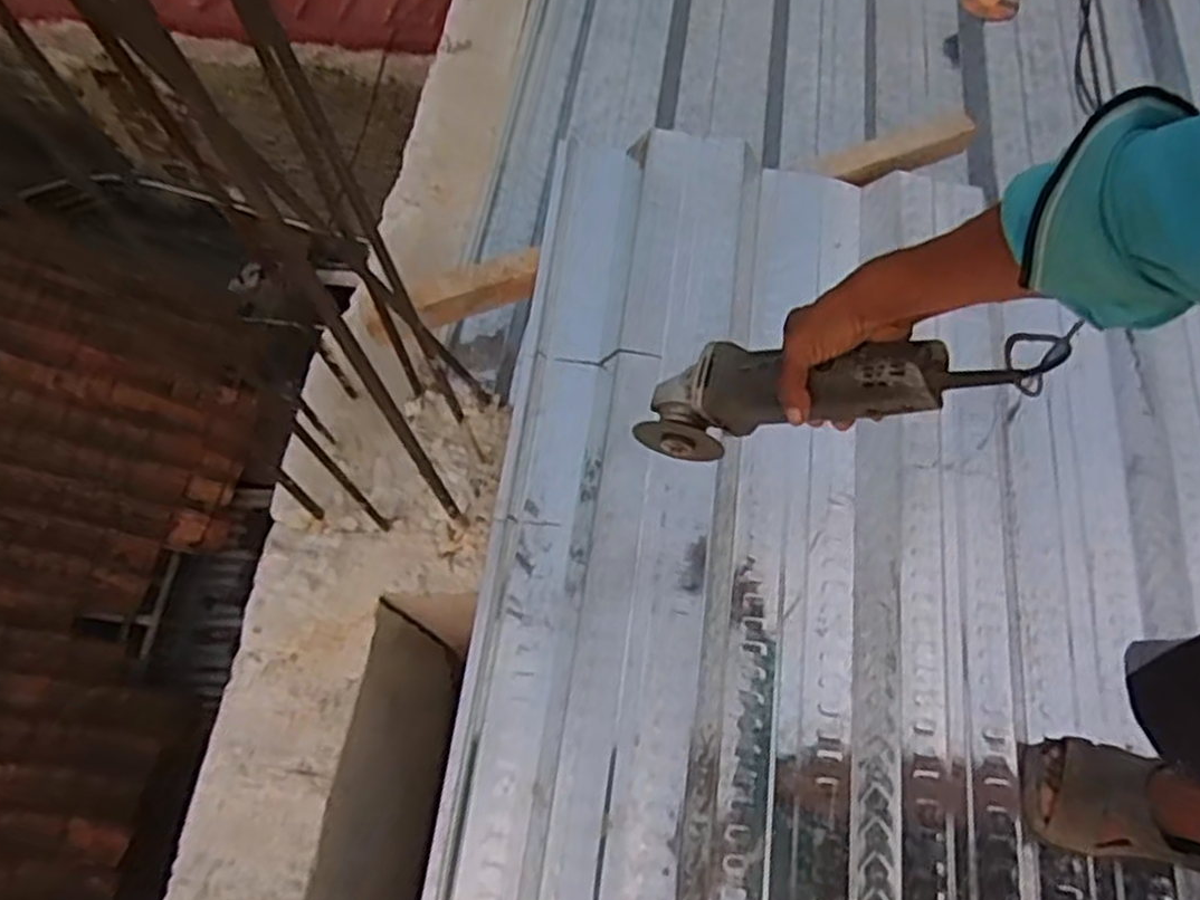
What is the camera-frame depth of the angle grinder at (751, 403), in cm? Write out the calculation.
Edges: (650, 401), (942, 401)
Actual span across the line of sight ≈ 23.2 cm
Apparent span = 942 - 650 = 292 px
Focal length ≈ 860 px
Depth = focal length · actual span / apparent span = 860 · 23.2 / 292 = 68.3 cm
